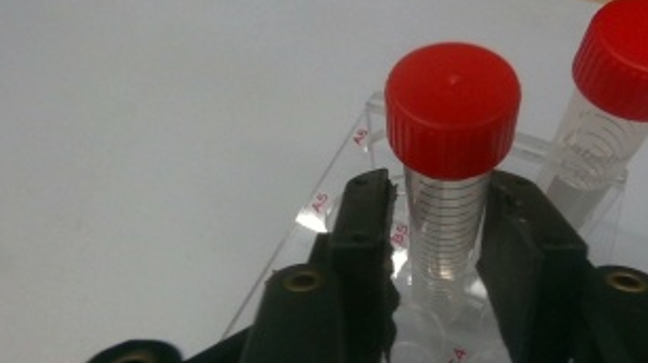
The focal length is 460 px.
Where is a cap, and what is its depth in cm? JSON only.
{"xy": [452, 85], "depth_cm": 6.0}
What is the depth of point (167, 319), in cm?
18.0
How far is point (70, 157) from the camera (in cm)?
22.7
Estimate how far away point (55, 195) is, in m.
0.21
